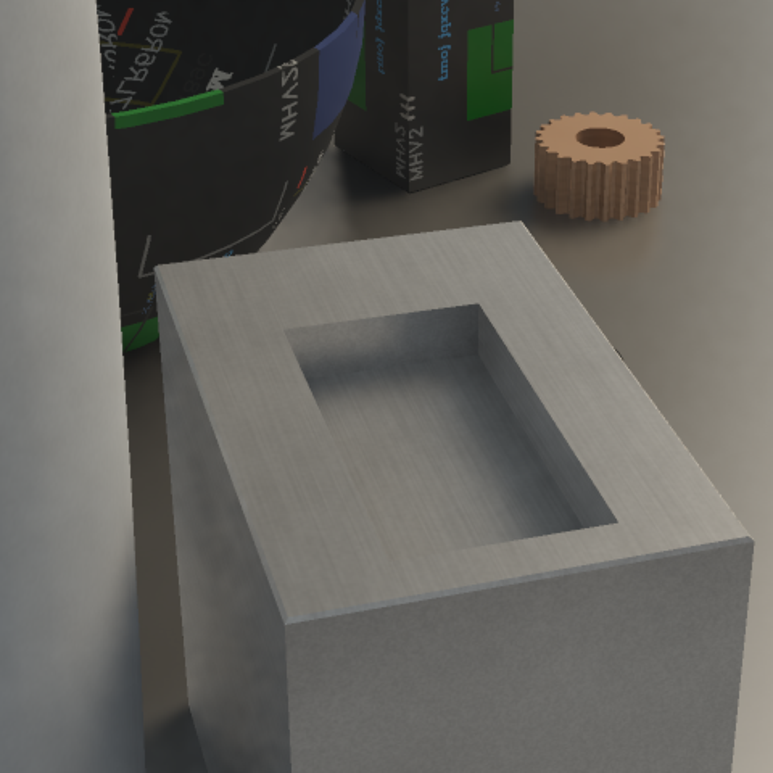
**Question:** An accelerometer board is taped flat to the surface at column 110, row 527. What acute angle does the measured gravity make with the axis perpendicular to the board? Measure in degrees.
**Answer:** 89

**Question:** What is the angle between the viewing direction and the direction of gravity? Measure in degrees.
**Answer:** 59

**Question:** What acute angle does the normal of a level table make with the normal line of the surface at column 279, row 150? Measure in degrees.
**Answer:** 76

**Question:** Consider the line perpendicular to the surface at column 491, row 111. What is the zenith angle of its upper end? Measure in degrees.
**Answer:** 90

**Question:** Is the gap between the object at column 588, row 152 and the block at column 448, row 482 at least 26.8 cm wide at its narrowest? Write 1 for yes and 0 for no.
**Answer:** 0

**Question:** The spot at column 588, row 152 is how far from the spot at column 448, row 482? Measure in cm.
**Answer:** 23.3

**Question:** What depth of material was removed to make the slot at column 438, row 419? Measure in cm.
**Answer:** 0.8

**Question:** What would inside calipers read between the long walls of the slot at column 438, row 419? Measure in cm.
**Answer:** 2.7

